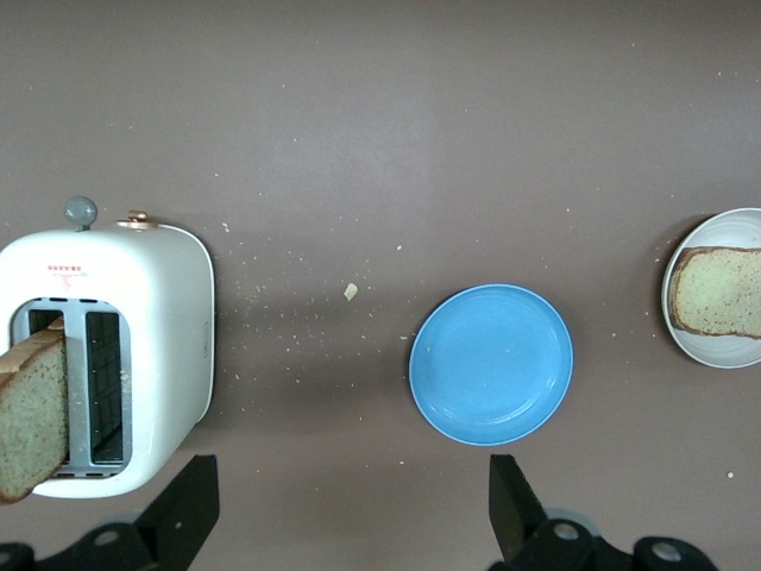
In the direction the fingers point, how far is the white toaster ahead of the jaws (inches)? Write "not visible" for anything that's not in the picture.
8.3 in
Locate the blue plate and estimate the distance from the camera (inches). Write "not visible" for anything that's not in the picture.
[492, 363], 22.1 in
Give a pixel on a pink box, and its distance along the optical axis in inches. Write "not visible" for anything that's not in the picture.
not visible
